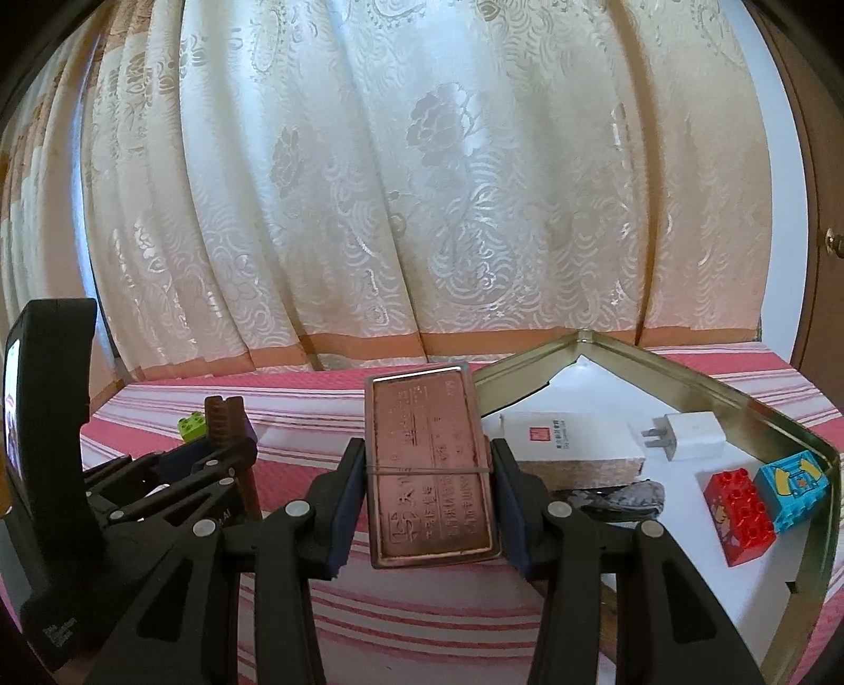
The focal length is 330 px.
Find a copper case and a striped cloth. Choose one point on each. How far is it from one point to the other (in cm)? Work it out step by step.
Copper case: at (429, 517), depth ≈ 9.4 cm
Striped cloth: at (455, 624), depth ≈ 12.4 cm
Gap across the image ≈ 8.4 cm
Depth gap = 12.4 - 9.4 = 3.0 cm
Distance = sqrt(gap across the image^2 + depth gap^2) = sqrt(8.4^2 + 3.0^2) = 8.9 cm
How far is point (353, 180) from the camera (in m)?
0.280
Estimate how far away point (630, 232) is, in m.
0.278
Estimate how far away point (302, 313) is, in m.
0.394
